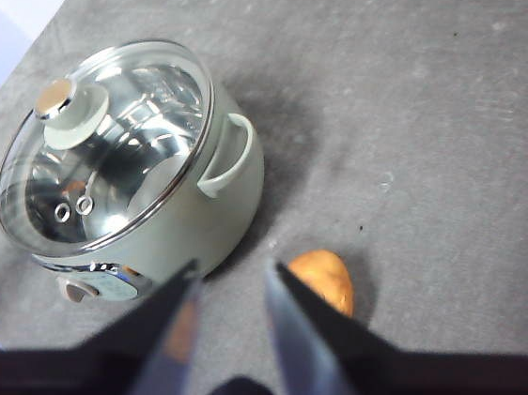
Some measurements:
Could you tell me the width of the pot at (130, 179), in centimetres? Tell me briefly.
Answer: Side to side, the width of the pot at (130, 179) is about 22.4 cm.
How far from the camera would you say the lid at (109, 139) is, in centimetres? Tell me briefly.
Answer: The camera sees the lid at (109, 139) at a depth of 49.3 cm.
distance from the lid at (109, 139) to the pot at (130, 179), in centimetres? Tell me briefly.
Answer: The lid at (109, 139) and the pot at (130, 179) sit about 5.4 cm from each other.
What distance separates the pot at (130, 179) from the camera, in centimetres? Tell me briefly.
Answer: From the lens, the pot at (130, 179) is about 51.3 cm away.
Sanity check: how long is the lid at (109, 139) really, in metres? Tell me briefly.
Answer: Along its longest axis, the lid at (109, 139) measures 0.235 m.
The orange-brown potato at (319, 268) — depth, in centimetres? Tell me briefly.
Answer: The orange-brown potato at (319, 268) lies at roughly 33.4 cm from the camera.
